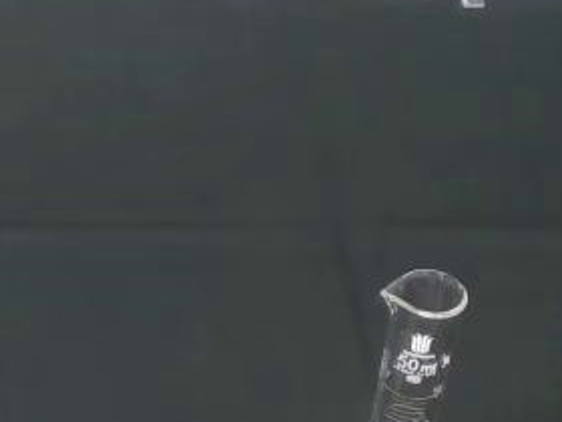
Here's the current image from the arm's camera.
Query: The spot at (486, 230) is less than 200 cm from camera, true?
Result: yes
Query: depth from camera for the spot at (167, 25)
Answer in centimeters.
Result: 100.8 cm
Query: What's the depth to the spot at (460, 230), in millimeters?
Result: 821 mm
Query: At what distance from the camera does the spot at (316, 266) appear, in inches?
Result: 30.6 in
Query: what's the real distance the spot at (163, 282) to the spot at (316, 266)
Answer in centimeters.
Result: 9.8 cm
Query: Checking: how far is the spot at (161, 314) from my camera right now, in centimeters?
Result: 73.0 cm
